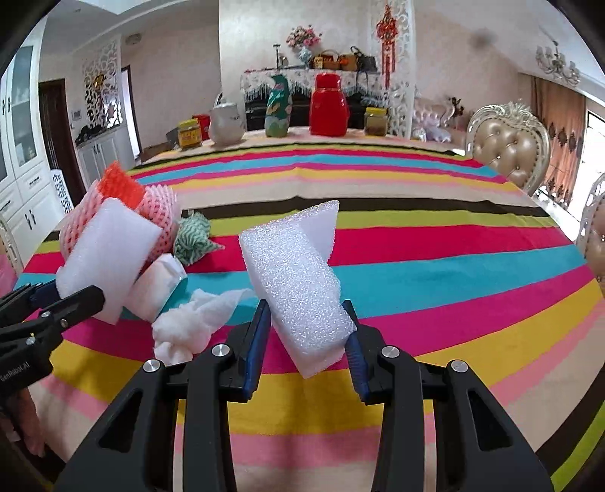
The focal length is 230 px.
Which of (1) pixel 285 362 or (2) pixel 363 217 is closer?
(1) pixel 285 362

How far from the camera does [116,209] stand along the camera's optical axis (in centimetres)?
12.2

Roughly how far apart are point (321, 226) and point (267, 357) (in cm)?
9.7

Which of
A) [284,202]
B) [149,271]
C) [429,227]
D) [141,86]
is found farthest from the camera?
[141,86]

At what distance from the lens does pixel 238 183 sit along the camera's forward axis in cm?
40.5

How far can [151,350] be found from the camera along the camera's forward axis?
0.481ft

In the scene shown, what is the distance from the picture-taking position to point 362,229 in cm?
27.5

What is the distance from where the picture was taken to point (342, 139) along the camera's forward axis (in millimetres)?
673

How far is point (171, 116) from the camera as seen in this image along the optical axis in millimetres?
2919

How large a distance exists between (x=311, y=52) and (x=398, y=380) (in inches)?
112.00

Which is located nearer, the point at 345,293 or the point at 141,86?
the point at 345,293

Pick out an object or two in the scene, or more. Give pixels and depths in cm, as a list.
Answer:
- red flask (326,106): 67.3 cm
- crumpled white tissue (193,322): 14.4 cm
- green-white crumpled wrapper (193,238): 22.5 cm
- tissue pack (163,287): 18.2 cm
- white teapot (224,125): 63.7 cm

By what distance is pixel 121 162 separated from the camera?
2.204 metres

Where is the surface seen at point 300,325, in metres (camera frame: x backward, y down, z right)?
(-0.097, 0.032, -0.002)

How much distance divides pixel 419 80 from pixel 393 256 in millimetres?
3406

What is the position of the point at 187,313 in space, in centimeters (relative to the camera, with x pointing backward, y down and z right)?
(-14.8, 4.5, -8.4)

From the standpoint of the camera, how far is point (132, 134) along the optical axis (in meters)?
2.840

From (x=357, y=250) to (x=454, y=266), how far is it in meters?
0.112
